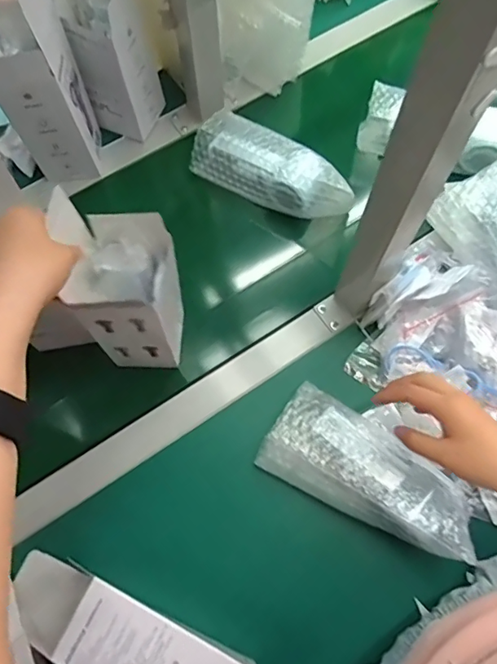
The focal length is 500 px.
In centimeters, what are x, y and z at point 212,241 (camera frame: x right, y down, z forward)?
(-6.4, -16.1, 89.2)

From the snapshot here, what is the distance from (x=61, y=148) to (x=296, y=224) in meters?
0.305

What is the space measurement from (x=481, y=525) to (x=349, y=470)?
0.519ft

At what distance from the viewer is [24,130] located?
571 mm

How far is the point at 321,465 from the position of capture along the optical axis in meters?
0.490

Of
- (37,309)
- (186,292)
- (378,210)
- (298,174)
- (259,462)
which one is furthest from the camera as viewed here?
(186,292)

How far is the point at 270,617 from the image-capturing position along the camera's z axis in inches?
20.74

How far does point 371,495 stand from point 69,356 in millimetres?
392

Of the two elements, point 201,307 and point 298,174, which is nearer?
point 298,174

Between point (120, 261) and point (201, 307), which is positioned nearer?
point (120, 261)

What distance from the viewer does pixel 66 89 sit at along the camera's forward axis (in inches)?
21.55

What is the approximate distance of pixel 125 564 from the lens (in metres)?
0.530

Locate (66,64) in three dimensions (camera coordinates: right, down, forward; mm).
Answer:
(-196, -288, 542)

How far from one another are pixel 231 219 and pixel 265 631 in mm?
611

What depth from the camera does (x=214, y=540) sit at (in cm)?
55.9

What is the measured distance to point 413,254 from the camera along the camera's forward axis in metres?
0.620

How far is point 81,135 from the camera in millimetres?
596

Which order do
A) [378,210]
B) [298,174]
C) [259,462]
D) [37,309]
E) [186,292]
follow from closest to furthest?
[37,309] < [378,210] < [259,462] < [298,174] < [186,292]

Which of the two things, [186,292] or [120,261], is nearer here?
[120,261]

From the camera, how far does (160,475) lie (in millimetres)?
574

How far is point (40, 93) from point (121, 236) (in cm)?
22.3

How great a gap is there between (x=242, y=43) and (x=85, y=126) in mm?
227

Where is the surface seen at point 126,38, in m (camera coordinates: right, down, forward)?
(-0.135, -0.325, 0.559)
